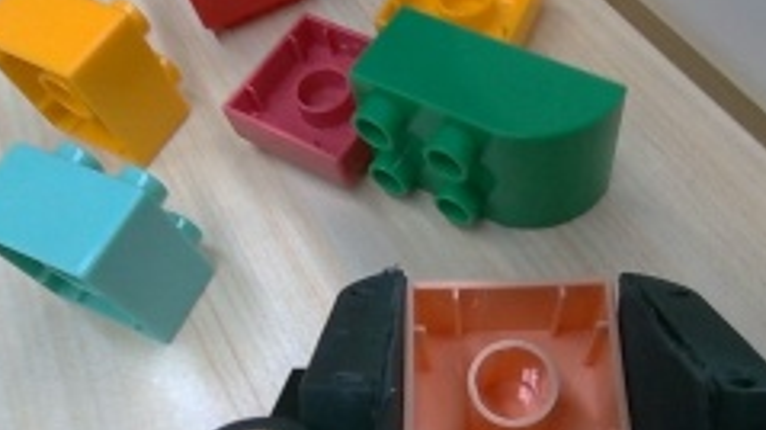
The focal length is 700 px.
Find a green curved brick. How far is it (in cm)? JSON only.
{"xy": [488, 123], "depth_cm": 12.2}
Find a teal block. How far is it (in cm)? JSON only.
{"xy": [75, 223], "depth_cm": 12.0}
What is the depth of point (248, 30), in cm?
18.1
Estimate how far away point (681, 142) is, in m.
0.152
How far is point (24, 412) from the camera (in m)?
0.139
